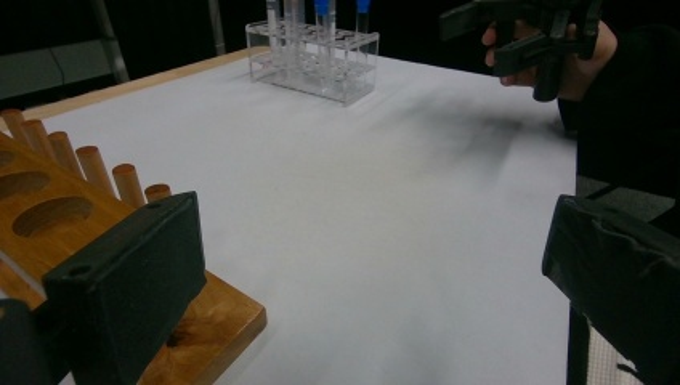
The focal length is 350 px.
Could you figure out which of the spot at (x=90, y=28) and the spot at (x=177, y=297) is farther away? the spot at (x=90, y=28)
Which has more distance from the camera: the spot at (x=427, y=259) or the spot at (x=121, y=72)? the spot at (x=121, y=72)
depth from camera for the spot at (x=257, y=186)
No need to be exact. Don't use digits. twenty-eight centimetres
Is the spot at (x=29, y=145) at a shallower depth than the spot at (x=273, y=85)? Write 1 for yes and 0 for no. 1
